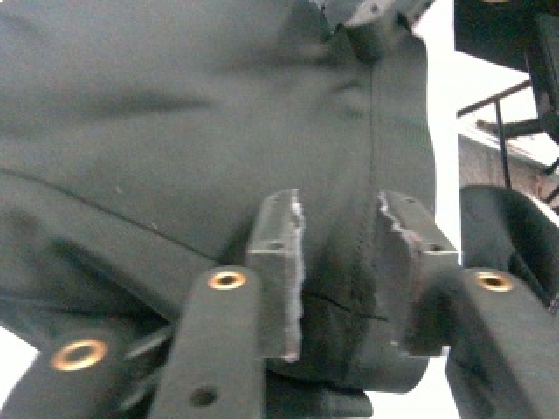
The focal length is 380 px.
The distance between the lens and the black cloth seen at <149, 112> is 155 millimeters.
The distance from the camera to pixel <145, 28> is 182 millimeters.
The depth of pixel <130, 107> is 153 millimeters.
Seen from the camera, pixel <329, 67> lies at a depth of 194 millimeters.
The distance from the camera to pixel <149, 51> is 174 millimeters.
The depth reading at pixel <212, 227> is 133 millimeters.
